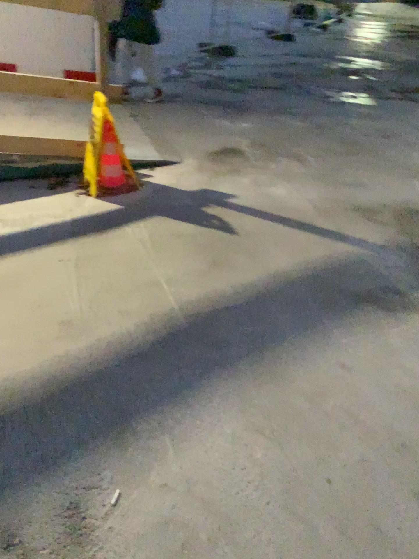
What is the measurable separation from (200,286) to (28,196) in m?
1.57

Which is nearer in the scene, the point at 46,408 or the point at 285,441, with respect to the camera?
the point at 285,441

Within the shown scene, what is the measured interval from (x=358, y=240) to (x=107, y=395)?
1.83 m

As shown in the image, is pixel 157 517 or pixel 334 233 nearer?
pixel 157 517

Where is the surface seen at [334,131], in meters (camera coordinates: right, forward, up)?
(1.30, 4.78, 1.48)

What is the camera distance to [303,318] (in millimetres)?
2148

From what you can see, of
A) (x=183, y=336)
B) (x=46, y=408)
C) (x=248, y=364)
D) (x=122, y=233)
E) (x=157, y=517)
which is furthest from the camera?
(x=122, y=233)

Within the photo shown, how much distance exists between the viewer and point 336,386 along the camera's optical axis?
1.80 metres

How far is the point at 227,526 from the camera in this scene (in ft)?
4.40

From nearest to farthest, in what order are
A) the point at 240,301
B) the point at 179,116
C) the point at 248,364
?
the point at 248,364, the point at 240,301, the point at 179,116

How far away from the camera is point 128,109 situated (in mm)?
4973

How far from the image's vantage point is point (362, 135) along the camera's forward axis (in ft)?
15.4

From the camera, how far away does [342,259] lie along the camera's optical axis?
262 centimetres

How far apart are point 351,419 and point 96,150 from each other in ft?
7.71

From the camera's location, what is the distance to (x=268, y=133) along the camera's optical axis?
4.61 meters

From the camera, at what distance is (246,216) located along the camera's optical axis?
302 cm

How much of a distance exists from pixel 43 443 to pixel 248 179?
2538 millimetres

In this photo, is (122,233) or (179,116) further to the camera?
(179,116)

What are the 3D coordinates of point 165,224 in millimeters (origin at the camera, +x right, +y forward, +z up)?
(-267, 2877, 303)

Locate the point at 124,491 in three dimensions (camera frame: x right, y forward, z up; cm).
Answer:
(-26, 142, -67)

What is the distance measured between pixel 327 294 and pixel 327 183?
5.00ft

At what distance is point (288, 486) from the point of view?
144 cm

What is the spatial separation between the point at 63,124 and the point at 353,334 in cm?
320
